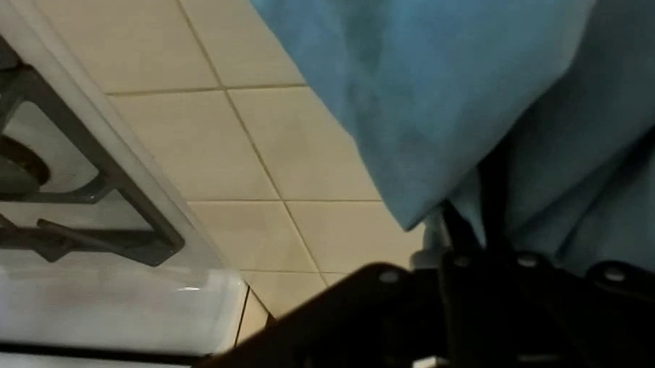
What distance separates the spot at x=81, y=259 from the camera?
Approximately 22.5 in.

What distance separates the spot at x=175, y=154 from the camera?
Approximately 15.0 in.

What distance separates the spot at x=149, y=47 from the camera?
Approximately 12.0 in.

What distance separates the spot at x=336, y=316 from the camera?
Approximately 4.2 in.

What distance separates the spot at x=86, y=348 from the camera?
Approximately 21.1 in.

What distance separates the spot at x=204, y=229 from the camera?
Approximately 18.5 in.

